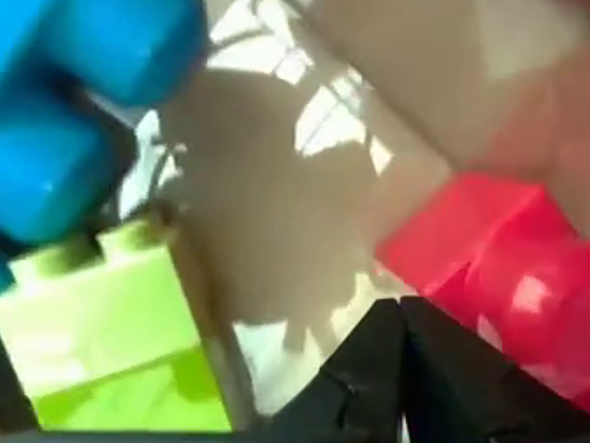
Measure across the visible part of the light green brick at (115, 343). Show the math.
Real size ≈ 3.2 cm
Edge pixels: (16, 372), (196, 321)
Apparent size = √((196 - 16)² + (372 - 321)²) = 187 px
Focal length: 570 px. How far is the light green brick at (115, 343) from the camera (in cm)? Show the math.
Distance from the camera = focal length · real size / apparent size = 570 · 3.2 / 187 = 9.8 cm
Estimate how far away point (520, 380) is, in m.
0.070
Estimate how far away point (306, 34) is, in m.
0.132
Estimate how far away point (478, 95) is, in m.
0.144
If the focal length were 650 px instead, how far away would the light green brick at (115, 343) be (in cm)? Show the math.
Distance from the camera = focal length · real size / apparent size = 650 · 3.2 / 187 = 11.1 cm
